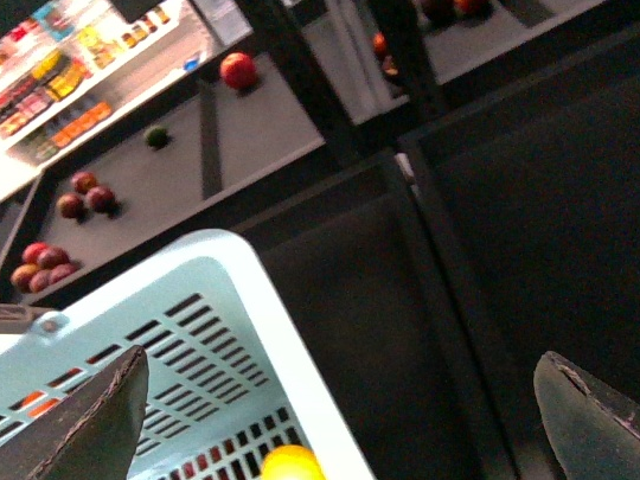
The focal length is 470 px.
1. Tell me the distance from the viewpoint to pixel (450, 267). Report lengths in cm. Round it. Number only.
61
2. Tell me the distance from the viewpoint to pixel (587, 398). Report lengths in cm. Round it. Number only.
8
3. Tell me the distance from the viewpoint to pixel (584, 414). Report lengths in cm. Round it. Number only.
8
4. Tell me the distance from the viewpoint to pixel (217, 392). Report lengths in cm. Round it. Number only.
38
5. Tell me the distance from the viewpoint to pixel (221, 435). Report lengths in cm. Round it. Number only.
42
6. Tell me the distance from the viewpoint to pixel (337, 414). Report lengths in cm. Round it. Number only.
21
